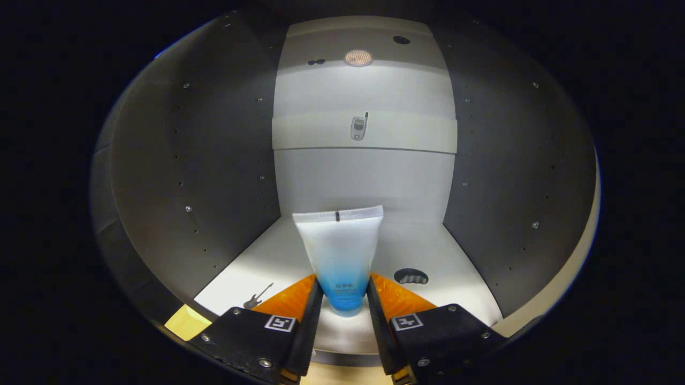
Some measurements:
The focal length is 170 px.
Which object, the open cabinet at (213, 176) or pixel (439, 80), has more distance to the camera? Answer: Pixel (439, 80).
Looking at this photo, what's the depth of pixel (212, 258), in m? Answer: 0.153 metres.
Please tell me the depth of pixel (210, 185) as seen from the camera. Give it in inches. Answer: 6.3 inches.
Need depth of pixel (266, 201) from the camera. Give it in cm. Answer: 28.8 centimetres.
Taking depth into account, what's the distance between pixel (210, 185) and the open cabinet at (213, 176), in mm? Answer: 14 millimetres.
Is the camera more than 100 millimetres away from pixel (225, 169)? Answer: Yes.
